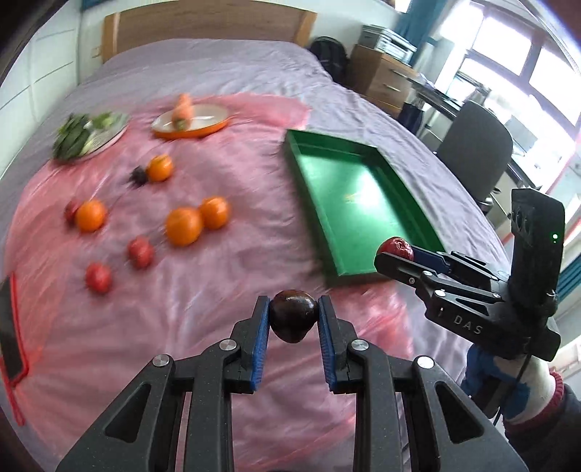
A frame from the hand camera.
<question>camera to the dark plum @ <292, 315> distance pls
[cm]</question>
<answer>About 10.2 cm</answer>
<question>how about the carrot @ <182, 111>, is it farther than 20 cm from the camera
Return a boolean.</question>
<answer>True</answer>
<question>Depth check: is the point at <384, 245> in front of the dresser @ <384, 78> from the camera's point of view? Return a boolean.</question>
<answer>True</answer>
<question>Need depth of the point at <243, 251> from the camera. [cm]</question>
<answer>About 24.4 cm</answer>
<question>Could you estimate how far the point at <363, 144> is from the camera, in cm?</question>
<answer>About 43.4 cm</answer>
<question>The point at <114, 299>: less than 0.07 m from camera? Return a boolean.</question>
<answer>False</answer>
